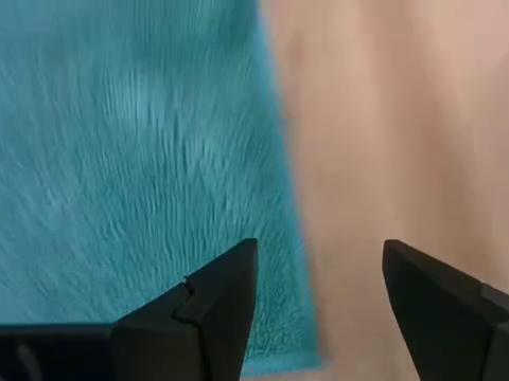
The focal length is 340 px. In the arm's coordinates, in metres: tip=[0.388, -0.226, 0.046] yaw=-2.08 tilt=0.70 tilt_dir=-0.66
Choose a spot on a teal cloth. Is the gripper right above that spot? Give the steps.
Teal cloth: at (119, 170)
Spot straight below the gripper: (307, 265)
Offset right in the image ≈ -0.076 m
Offset up in the image ≈ 0.036 m
Image right, in the arm's axes = (cos(yaw), sin(yaw)) = (cos(-2.08), sin(-2.08)) = (-0.487, -0.873)
Image up, in the arm's axes = (-sin(yaw), cos(yaw)) = (0.873, -0.487)
Move = offset right × image right + offset up × image up = -0.076 × (-0.487, -0.873) + 0.036 × (0.873, -0.487) = (0.068, 0.049) m
Goal = tip + move = (0.388, -0.226) + (0.068, 0.049) = (0.456, -0.177) m
Length of the move = √(0.068² + 0.049²) = 0.084 m
Lined up (within 0.02 m)? 0.084 ≥ 0.02, so no
